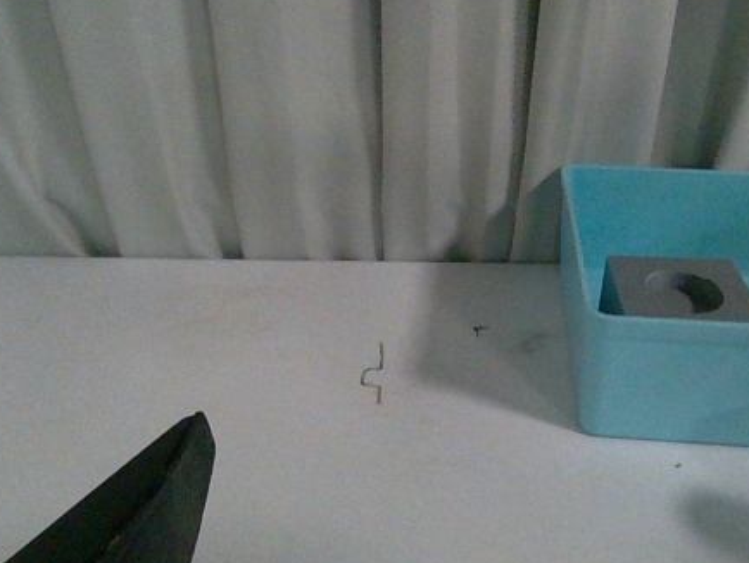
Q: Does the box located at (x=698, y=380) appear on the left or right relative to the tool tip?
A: right
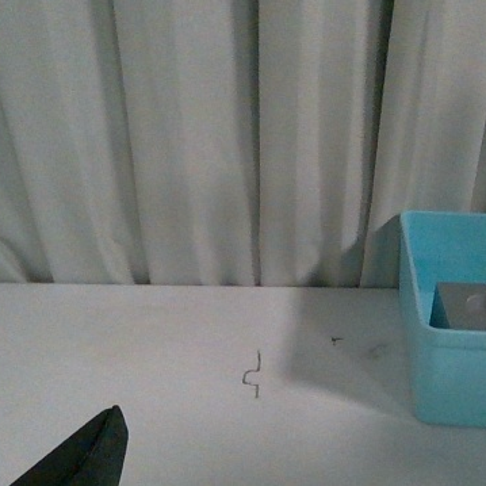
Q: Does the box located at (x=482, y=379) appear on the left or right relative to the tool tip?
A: right
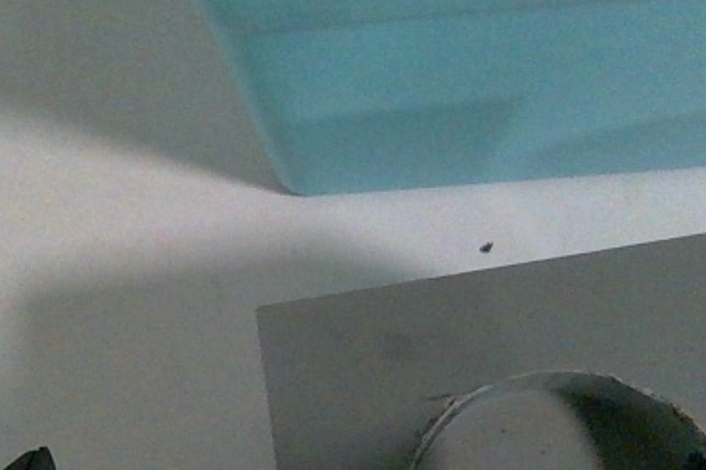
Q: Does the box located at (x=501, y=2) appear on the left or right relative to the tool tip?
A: right
